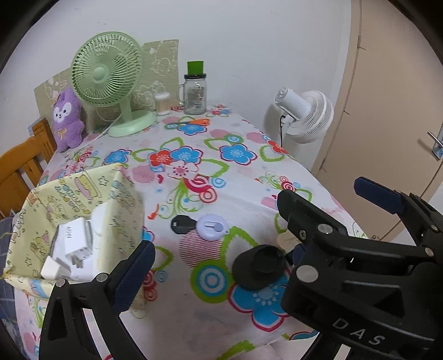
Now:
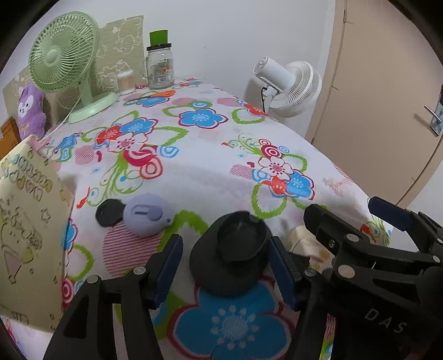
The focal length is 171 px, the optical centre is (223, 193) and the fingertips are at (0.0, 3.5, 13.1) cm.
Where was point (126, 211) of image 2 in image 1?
[198, 225]
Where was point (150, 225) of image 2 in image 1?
[216, 234]
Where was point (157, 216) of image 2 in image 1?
[220, 229]
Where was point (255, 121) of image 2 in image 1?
[277, 159]
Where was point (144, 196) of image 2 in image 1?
[210, 216]
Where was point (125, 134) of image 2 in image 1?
[177, 161]
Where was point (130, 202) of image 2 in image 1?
[201, 219]
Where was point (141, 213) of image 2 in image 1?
[209, 226]
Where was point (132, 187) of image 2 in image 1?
[195, 207]
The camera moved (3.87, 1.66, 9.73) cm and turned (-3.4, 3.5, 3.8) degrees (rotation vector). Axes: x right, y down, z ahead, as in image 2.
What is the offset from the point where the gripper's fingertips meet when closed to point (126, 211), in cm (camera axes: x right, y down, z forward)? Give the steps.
Same point in image 1: (198, 225)
Lens distortion: too large to triangulate
Estimated depth ≈ 12.7 cm
Right of the camera ≈ -8.2 cm
Down from the camera ≈ 1.6 cm
From the fingertips = (right, down, depth) − fingertips = (-8.2, 1.6, 12.7) − (0.0, 3.5, 13.1) = (-8.2, -1.9, -0.4) cm
Between the fingers? no
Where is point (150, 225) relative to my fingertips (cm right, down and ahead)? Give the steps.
Same point in image 1: (216, 234)
Lens distortion: too large to triangulate
Estimated depth ≈ 12.6 cm
Right of the camera ≈ -5.8 cm
Down from the camera ≈ 2.5 cm
From the fingertips = (right, down, depth) − fingertips = (-5.8, 2.5, 12.6) − (0.0, 3.5, 13.1) = (-5.8, -1.0, -0.5) cm
Between the fingers? no
